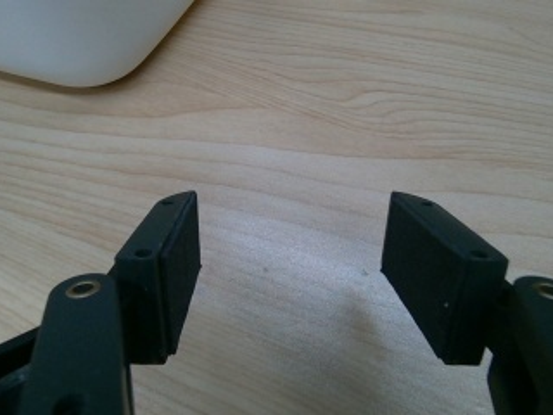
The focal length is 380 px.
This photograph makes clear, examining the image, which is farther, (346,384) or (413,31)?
(413,31)

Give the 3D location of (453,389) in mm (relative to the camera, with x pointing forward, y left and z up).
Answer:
(109, -50, -52)

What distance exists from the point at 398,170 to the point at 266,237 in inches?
2.33

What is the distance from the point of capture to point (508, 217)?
138 millimetres

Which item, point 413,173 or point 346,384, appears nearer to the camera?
point 346,384

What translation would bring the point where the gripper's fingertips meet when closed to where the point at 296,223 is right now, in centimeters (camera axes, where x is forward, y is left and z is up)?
(2.4, -0.3, 0.1)

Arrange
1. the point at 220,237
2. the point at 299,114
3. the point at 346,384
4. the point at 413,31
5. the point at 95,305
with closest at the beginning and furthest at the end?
the point at 95,305 < the point at 346,384 < the point at 220,237 < the point at 299,114 < the point at 413,31

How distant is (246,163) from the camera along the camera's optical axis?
0.497 feet

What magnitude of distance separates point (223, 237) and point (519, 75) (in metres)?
0.16

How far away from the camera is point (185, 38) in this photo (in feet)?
0.64

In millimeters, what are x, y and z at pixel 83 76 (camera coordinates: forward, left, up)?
(159, 83, 57)

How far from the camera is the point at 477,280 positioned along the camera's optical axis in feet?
0.23

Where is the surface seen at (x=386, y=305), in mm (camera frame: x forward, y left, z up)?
(121, -35, -31)

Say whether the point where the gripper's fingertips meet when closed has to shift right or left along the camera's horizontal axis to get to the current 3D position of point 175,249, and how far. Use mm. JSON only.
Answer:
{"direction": "left", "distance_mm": 26}

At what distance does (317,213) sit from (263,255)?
0.03 m

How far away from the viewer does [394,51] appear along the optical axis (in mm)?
187

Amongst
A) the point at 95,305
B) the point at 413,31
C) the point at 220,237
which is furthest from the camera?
the point at 413,31

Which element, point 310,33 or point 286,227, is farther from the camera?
point 310,33

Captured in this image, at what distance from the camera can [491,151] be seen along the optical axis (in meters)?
0.15

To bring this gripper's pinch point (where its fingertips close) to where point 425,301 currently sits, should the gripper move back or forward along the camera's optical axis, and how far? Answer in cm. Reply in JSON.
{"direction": "back", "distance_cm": 2.9}

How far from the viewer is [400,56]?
185 millimetres

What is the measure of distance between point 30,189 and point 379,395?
0.481ft

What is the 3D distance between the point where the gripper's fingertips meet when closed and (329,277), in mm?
25

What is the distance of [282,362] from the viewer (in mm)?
112

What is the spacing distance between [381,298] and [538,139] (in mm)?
99

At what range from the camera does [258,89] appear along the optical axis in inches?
6.83

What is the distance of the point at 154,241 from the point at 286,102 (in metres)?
0.11
